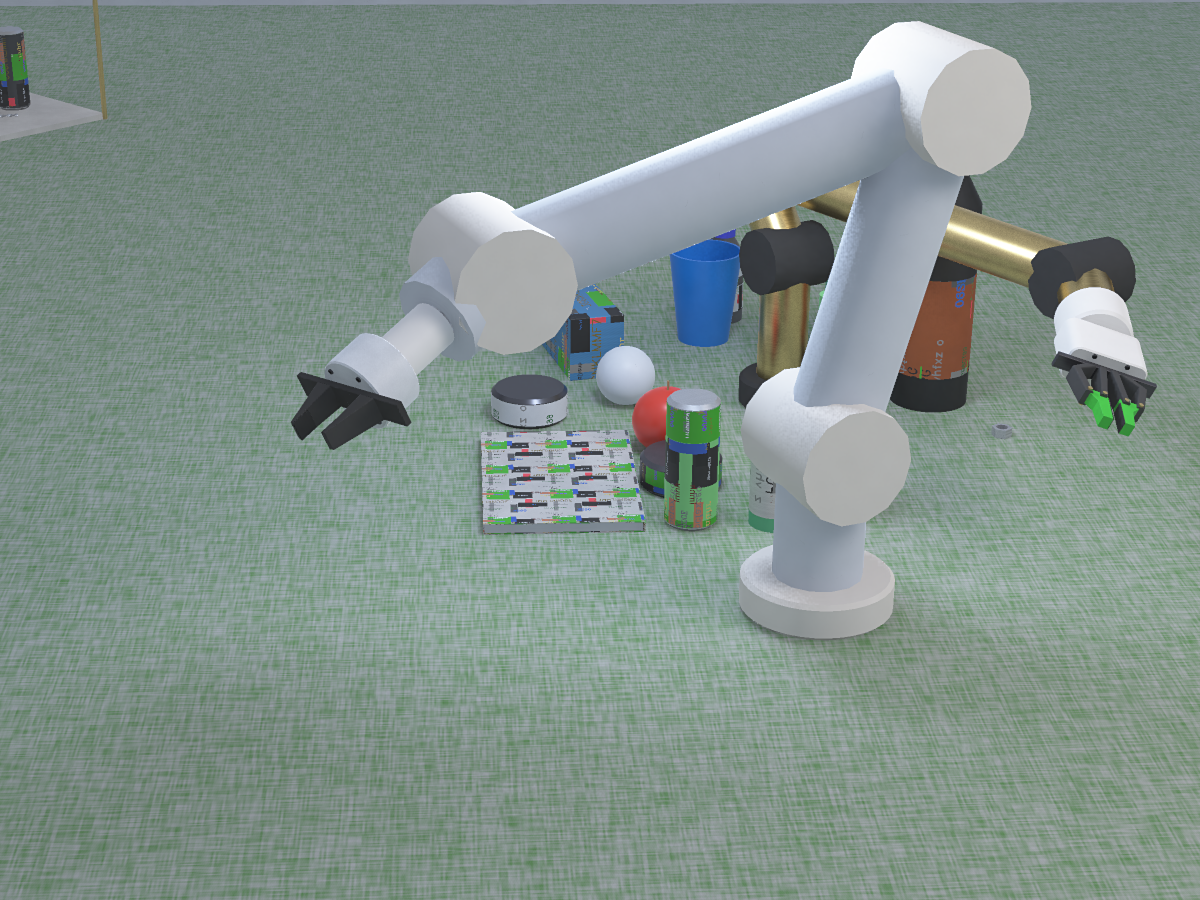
Say the depth of the book at 559,483. Answer: 2.14 metres
What is the depth value of the nut at 1001,431? Answer: 2.29 metres
For this image, determine the depth of the can at 692,459. Answer: 2.03 metres
